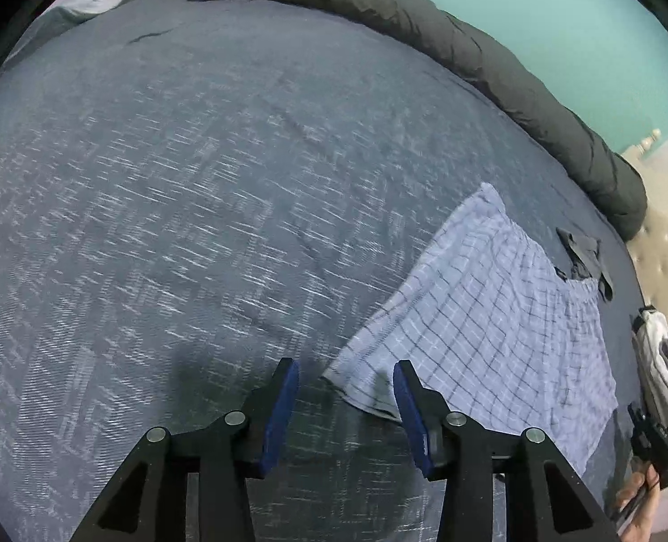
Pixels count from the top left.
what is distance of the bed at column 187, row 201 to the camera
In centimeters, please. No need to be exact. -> 13 cm.
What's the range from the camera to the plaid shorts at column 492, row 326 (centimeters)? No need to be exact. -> 18 cm.
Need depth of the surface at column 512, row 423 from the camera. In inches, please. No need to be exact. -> 6 in.
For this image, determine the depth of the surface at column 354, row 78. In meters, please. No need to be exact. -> 0.28 m.
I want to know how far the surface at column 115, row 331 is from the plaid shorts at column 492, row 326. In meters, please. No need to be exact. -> 0.23 m.
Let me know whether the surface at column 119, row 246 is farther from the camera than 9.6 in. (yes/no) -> No.
